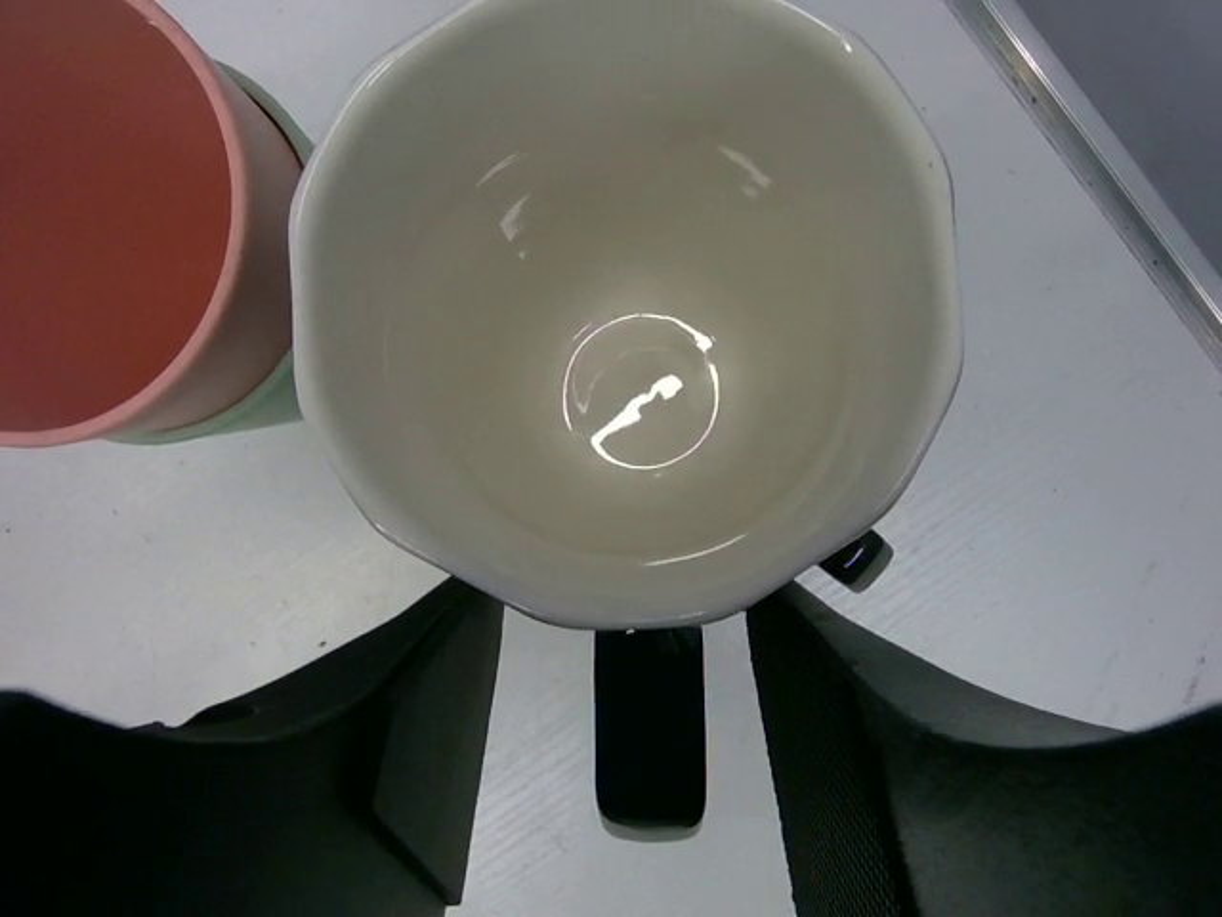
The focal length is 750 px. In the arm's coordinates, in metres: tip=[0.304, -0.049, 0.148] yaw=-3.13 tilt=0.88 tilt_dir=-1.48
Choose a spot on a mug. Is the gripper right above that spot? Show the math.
Mug: pixel (631, 335)
Going straight down, the gripper lands at: (619, 560)
Error right in the image ≈ 0.003 m
Error up in the image ≈ 0.044 m
Image right, in the arm's axes = (cos(yaw), sin(yaw)) = (cos(-3.13), sin(-3.13)) = (-1.000, -0.012)
Image up, in the arm's axes = (-sin(yaw), cos(yaw)) = (0.012, -1.000)
Move = error right · image right + error up · image up = 0.003 · (-1.000, -0.012) + 0.044 · (0.012, -1.000) = (-0.002, -0.044) m
Goal = tip + move = (0.304, -0.049) + (-0.002, -0.044) = (0.302, -0.093) m
Distance to move = √((-0.002)² + (-0.044)²) = 0.044 m
Lined up (within 0.02 m)? 0.044 ≥ 0.02, so no
